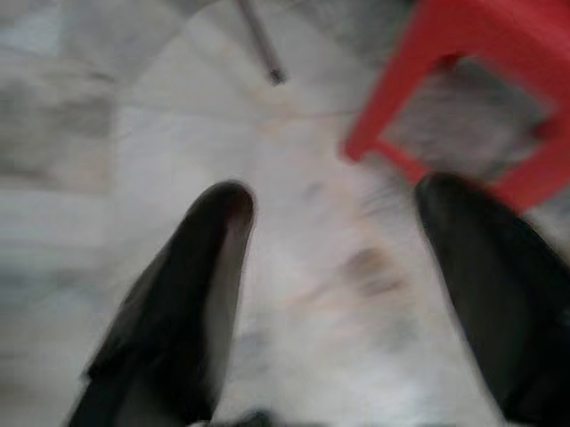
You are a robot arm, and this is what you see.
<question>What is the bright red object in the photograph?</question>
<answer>The bright red object appears to be a plastic stool.</answer>
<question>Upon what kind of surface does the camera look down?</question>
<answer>A pale, marble-like floor</answer>
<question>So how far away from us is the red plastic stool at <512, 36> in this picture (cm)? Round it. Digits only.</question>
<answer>33</answer>
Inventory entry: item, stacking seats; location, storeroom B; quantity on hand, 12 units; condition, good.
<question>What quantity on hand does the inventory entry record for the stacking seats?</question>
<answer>12 units</answer>
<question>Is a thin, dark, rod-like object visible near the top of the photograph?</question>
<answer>Yes, a thin, dark, rod-like object is visible near the top.</answer>
